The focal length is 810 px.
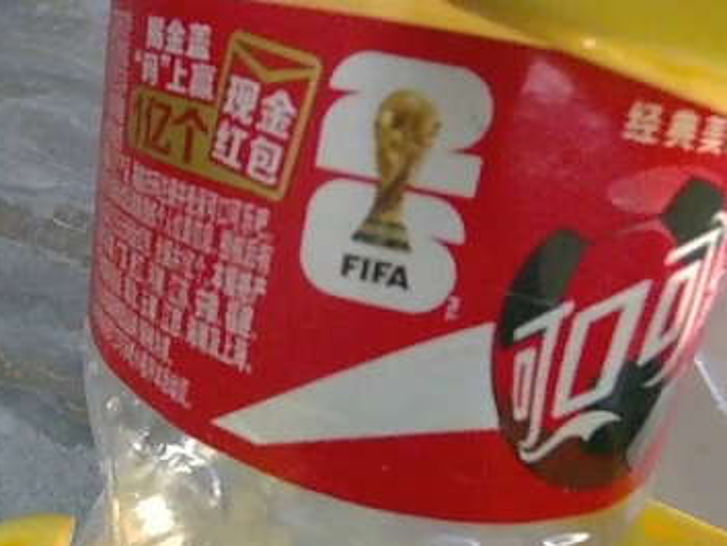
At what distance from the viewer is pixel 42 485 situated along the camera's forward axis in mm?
382

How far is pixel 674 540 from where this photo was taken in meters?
0.075

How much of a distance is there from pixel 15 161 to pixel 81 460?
191 mm

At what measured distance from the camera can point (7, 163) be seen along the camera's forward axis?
46.7cm

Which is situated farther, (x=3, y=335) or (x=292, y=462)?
(x=3, y=335)

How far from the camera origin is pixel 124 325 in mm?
67

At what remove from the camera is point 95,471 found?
405 mm

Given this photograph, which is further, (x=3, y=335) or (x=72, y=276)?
(x=72, y=276)

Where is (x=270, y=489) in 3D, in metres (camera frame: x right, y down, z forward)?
(-0.007, 0.017, 0.062)

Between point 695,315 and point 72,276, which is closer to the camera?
point 695,315

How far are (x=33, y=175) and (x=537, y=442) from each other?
473mm

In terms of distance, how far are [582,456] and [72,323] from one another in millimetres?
418

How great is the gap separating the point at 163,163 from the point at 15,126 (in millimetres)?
480

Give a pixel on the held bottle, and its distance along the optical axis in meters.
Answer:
(407, 288), 0.056 meters

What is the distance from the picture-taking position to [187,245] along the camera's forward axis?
0.198 feet

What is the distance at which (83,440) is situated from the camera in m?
0.408

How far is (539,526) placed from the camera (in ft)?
0.211

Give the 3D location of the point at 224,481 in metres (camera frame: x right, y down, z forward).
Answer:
(-0.011, 0.017, 0.064)
